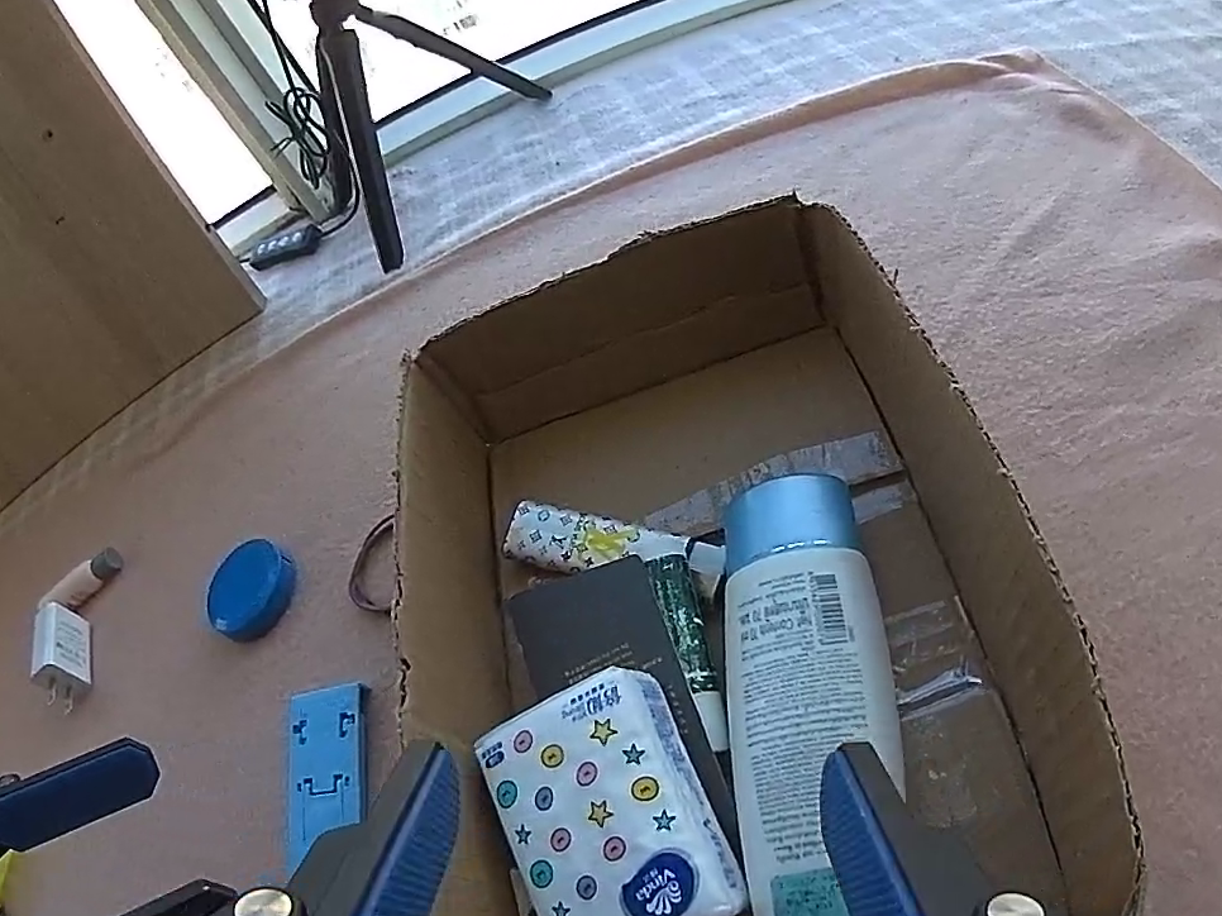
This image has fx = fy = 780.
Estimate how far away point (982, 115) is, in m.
0.34
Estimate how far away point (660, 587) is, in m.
0.24
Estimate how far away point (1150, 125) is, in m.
0.31
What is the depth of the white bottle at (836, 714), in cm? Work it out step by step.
Actual size ≈ 4.5 cm
Edges: (730, 725), (896, 709)
Apparent size = sqrt((896 - 730)^2 + (725 - 709)^2) = 167 px
Depth = focal length * actual size / apparent size = 780 * 4.5 / 167 = 21.0 cm
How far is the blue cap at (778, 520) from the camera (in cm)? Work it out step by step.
Actual size ≈ 4.1 cm
Edges: (724, 532), (852, 505)
Apparent size = sqrt((852 - 724)^2 + (532 - 505)^2) = 131 px
Depth = focal length * actual size / apparent size = 780 * 4.1 / 131 = 24.4 cm
